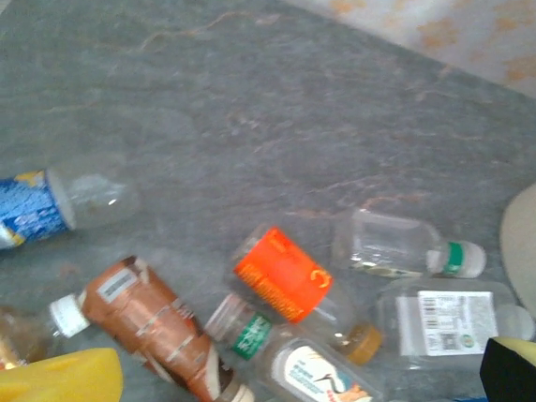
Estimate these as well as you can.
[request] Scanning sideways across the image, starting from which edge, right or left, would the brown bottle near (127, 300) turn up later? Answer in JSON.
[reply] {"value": "right"}
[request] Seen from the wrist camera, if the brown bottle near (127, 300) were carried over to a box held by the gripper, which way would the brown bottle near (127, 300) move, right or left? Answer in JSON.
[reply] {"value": "right"}
